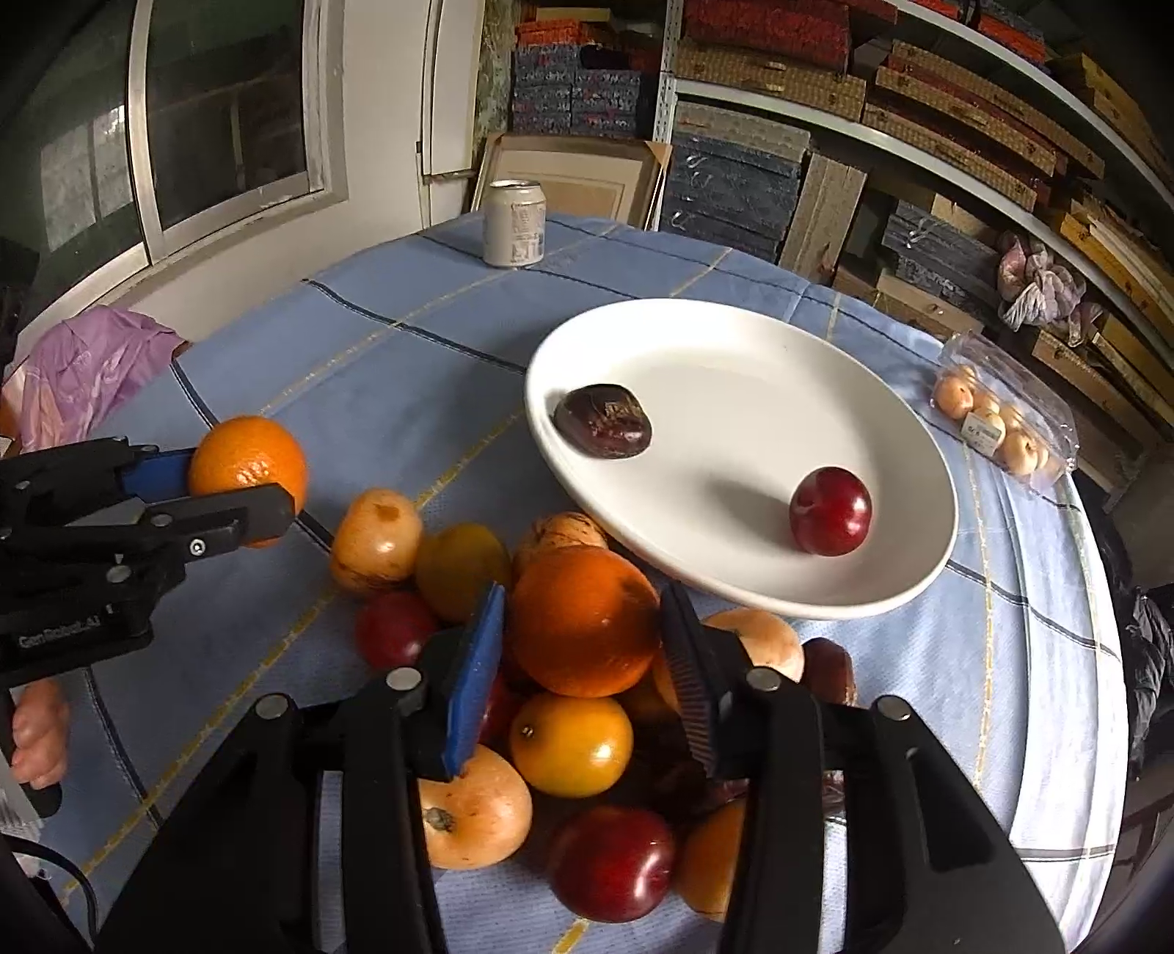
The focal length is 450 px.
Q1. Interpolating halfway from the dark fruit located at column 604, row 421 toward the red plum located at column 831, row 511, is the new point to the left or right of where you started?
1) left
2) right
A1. 2) right

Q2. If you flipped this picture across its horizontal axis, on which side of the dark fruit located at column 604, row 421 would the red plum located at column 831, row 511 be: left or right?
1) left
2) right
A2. 2) right

